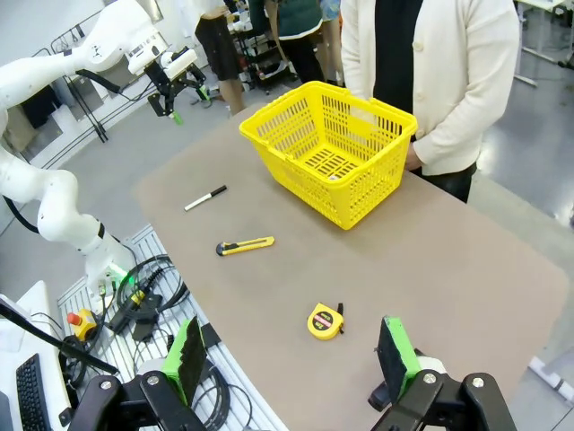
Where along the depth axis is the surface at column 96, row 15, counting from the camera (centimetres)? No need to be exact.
about 292 centimetres
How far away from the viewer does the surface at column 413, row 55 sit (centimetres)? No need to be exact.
about 64 centimetres
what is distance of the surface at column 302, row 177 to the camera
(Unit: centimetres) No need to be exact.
about 66 centimetres
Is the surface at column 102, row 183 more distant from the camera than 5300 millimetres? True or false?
false
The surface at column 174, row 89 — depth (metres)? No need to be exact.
about 0.66 metres
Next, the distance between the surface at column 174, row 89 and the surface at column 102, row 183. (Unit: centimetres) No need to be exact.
about 277 centimetres
